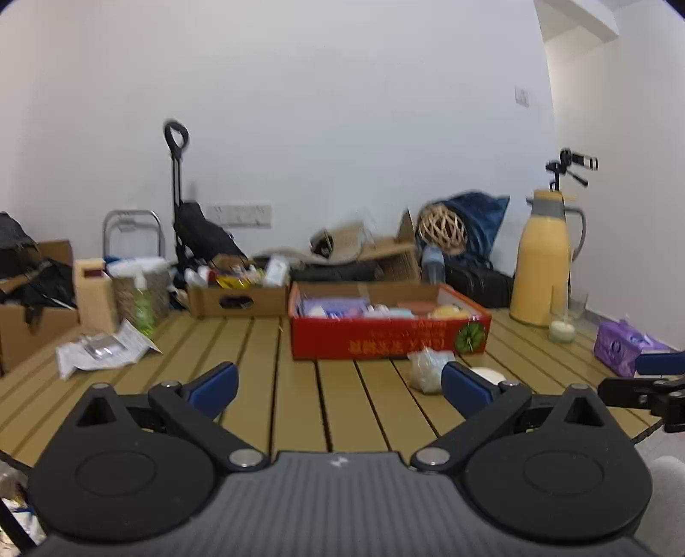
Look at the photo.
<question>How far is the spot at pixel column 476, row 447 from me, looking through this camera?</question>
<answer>Roughly 6.2cm.</answer>
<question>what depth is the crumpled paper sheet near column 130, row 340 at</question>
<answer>Roughly 47.6cm.</answer>
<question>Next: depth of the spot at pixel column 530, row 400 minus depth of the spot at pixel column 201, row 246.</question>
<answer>Roughly -86.8cm.</answer>
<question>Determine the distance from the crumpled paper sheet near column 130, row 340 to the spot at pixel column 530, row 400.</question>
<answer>Roughly 58.8cm.</answer>
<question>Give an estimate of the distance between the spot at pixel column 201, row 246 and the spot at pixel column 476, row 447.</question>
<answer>Roughly 102.1cm.</answer>
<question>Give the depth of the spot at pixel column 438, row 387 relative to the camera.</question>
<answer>Roughly 38.6cm.</answer>
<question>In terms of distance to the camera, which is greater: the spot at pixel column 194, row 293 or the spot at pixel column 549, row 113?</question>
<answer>The spot at pixel column 549, row 113.</answer>
